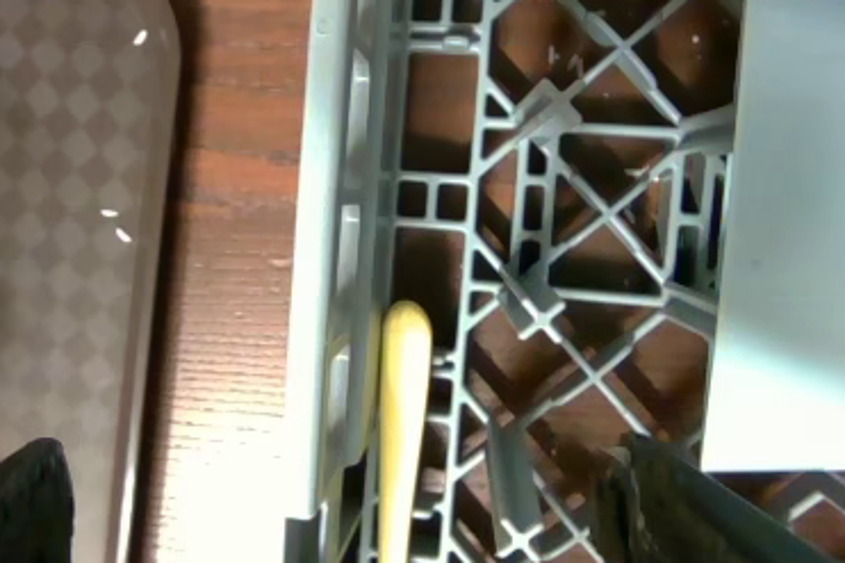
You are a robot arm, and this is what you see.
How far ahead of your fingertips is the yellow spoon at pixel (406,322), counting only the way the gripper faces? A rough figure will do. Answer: 14 centimetres
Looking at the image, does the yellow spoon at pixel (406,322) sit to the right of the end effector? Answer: yes
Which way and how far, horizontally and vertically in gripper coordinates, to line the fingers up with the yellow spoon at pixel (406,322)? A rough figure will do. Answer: right 3 centimetres, then down 6 centimetres
